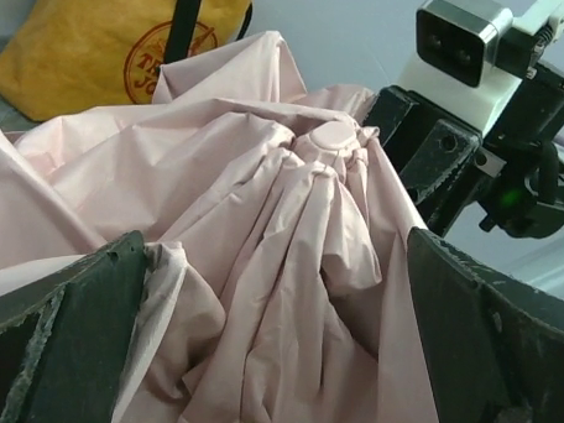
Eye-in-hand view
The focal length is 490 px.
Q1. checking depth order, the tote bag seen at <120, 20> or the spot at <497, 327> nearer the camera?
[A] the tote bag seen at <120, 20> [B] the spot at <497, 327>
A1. [B] the spot at <497, 327>

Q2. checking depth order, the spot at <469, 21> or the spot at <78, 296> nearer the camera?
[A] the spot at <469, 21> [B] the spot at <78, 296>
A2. [B] the spot at <78, 296>

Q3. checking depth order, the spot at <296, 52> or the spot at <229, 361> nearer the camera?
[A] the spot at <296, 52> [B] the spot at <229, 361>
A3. [B] the spot at <229, 361>

